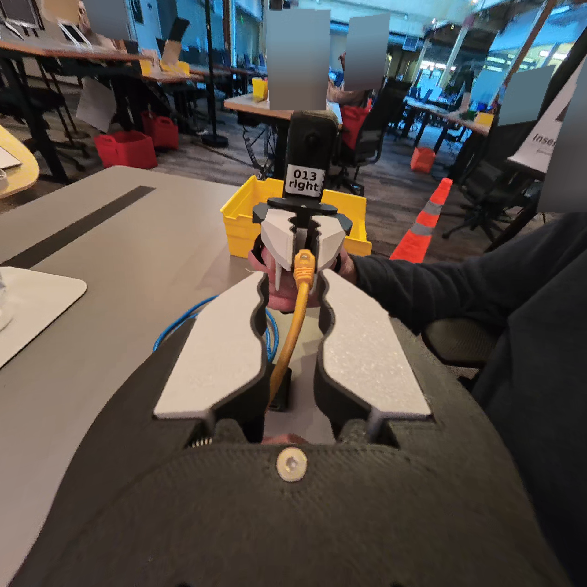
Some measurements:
Query: how far between the spot at pixel (307,136) and the grey table @ (111,317)
Use millimetres. A rough figure will do.
Result: roughly 367 millimetres
Query: How far into the scene is the white mat @ (35,304), counting from the camera? Use millimetres. A rough figure will do.
Result: roughly 364 millimetres
Query: Estimate depth: the spot at pixel (570,333). Use millimetres. A rough figure will do.
Result: roughly 243 millimetres
